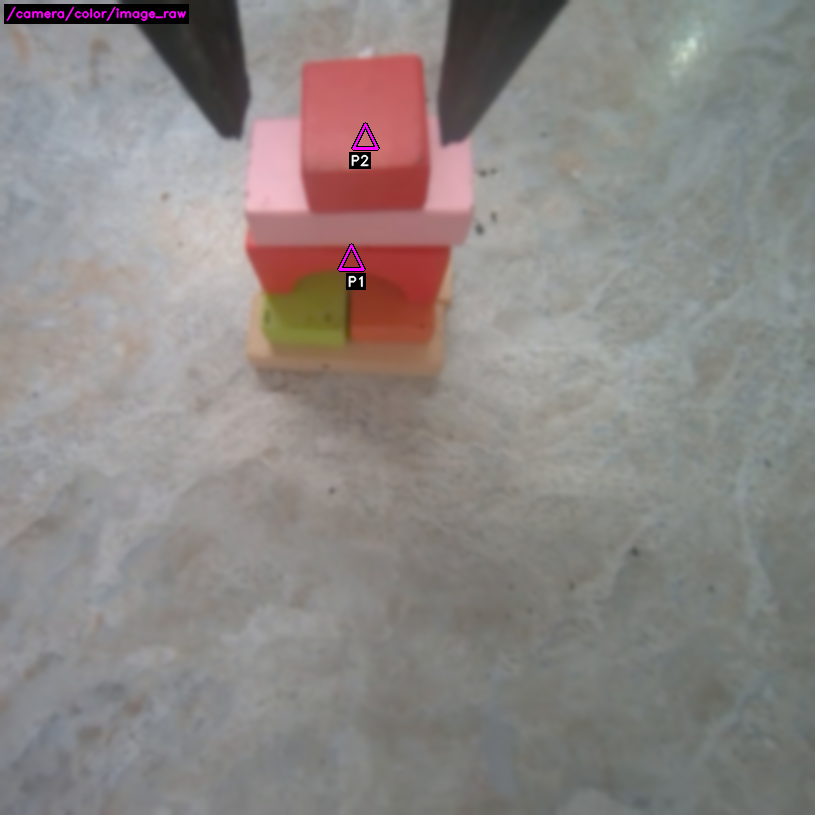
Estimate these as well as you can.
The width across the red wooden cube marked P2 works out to 29 millimeters.
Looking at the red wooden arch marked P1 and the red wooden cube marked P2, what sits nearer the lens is the red wooden cube.
